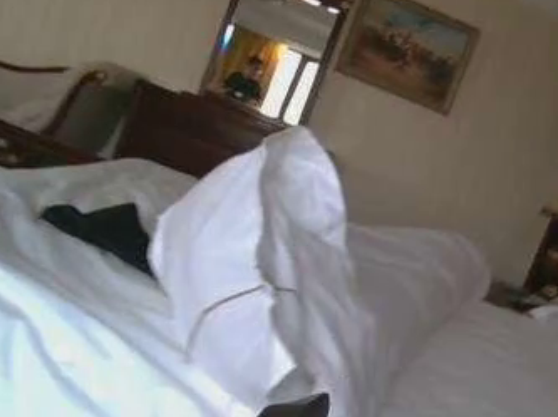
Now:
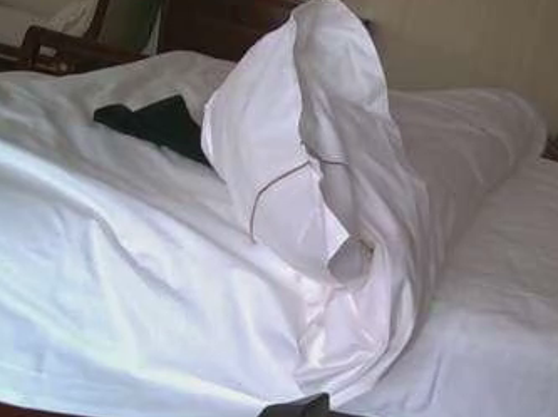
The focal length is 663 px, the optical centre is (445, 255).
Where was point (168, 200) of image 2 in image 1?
[105, 308]
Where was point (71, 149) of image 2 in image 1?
[9, 245]
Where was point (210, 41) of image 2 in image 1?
[169, 152]
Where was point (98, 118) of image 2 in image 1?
[45, 216]
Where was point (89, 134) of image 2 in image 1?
[32, 231]
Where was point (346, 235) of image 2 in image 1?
[291, 364]
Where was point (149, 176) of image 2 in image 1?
[89, 281]
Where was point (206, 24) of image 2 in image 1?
[168, 136]
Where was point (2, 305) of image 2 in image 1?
out of view
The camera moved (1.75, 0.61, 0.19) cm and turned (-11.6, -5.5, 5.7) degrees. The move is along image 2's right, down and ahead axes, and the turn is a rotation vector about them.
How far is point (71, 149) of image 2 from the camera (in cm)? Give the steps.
Same point in image 1: (9, 245)
Lens distortion: small
Corrected for the turn = (9, 245) rotated by (11.6, 5.5, -5.7) degrees = (83, 152)
Disparity in x = 83 - 71 = 12 px
Pixels from centre = 83 - 445 = -362 px
Depth = (focal length * move right - pixels from centre * move ahead) / disparity = (663 * 1.75 - (-362) * 0.19) / 12 = (1160.25 - (-68.78)) / 12 = 1229.03 / 12 = 102.4 cm
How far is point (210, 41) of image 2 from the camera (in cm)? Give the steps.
Same point in image 1: (169, 152)
Lens distortion: small
Corrected for the turn = (169, 152) rotated by (11.6, 5.5, -5.7) degrees = (214, 41)
Disparity in x = 214 - 210 = 4 px, too small to triangulate
Estimated depth ~ 373.6 cm
